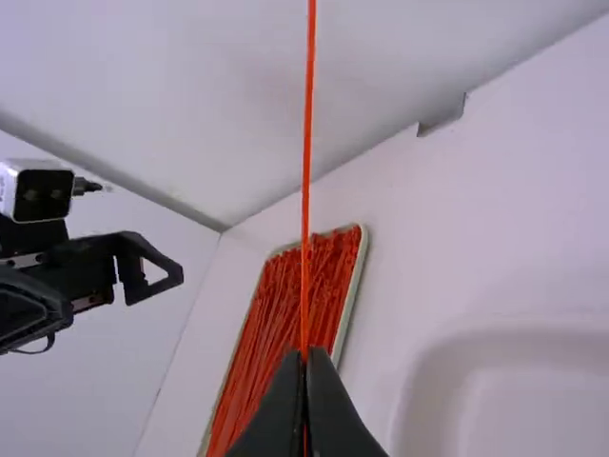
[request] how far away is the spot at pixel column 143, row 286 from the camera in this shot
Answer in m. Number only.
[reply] 0.330
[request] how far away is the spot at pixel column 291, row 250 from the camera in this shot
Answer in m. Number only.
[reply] 0.574
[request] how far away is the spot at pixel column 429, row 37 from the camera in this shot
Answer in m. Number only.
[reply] 0.380
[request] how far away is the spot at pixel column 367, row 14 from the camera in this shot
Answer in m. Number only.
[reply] 0.379
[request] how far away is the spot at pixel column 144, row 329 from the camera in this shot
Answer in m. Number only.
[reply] 0.889
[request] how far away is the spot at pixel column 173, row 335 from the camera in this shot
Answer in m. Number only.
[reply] 0.920
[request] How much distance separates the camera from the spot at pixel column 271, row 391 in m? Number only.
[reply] 0.070
